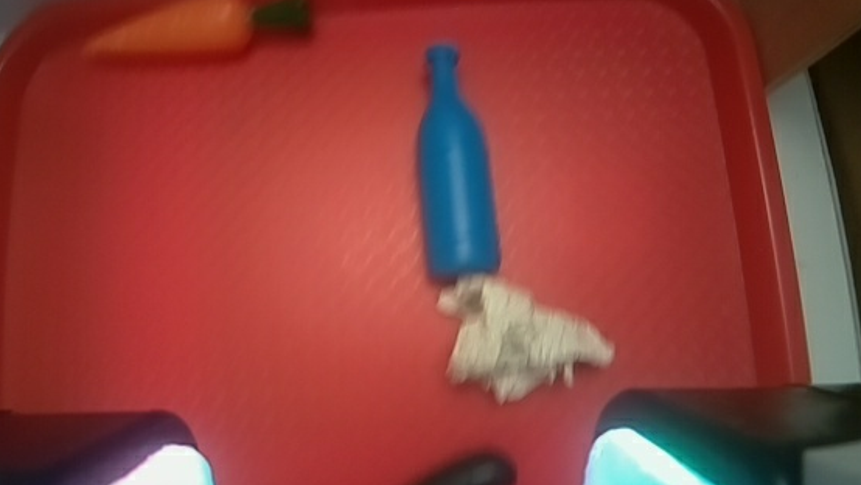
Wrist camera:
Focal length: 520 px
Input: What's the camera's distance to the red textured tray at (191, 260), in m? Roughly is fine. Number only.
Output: 0.26
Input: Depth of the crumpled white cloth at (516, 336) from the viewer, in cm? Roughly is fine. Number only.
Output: 23
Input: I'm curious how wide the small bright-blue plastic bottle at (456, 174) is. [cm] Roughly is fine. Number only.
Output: 4
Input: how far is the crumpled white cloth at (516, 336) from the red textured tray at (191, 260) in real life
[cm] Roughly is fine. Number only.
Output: 17
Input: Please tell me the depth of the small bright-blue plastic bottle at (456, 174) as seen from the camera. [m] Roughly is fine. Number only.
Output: 0.24
